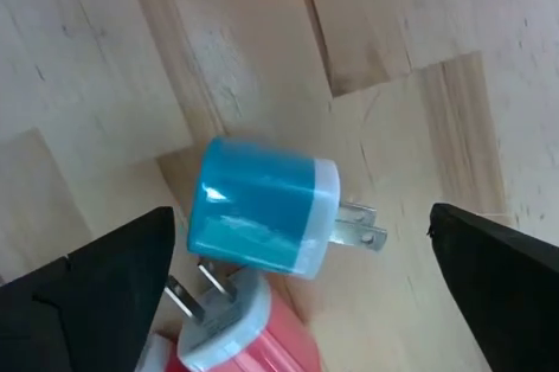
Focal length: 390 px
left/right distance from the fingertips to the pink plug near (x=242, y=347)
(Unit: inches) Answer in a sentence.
The left/right displacement of the pink plug near (x=242, y=347) relative to the tool tip is 0.8 in left.
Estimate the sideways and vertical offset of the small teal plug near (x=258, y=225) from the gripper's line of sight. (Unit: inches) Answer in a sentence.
Pointing the fingers straight at the small teal plug near (x=258, y=225) calls for a shift of 0.6 in left and 0.2 in up.
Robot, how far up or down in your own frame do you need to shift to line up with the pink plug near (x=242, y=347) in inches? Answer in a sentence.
The up/down move of the end effector in its own frame that lines it up with the pink plug near (x=242, y=347) is 1.2 in down.
